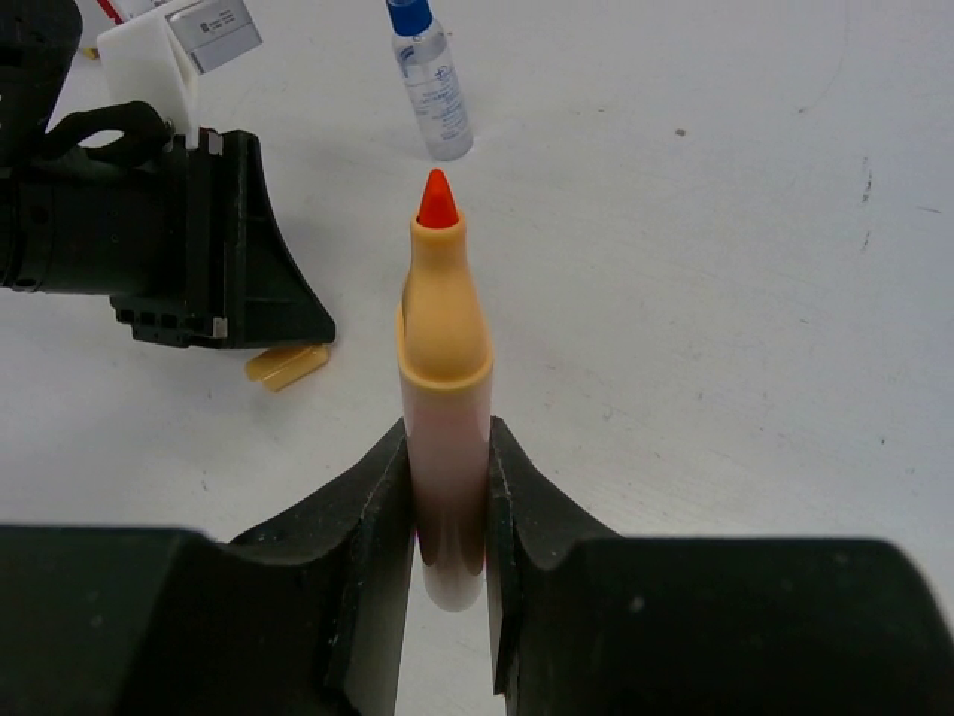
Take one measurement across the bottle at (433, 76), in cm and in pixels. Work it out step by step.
Real size ≈ 3.0 cm
Edges: (406, 84), (455, 70)
Size in pixels = √((455 − 406)² + (84 − 70)²) = 51 px
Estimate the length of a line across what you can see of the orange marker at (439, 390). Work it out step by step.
Real size ≈ 1.4 cm
Edges: (403, 394), (490, 385)
Size in pixels = √((490 − 403)² + (394 − 385)²) = 87 px
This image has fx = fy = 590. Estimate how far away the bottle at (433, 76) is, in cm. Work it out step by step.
Distance = focal length × real size ÷ size in pixels = 590 × 3.0 ÷ 51 = 34.7 cm
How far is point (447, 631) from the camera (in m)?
0.270
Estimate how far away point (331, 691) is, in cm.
6.4
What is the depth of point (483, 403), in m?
0.097
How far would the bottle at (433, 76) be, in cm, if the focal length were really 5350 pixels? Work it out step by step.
Distance = focal length × real size ÷ size in pixels = 5350 × 3.0 ÷ 51 = 314.7 cm
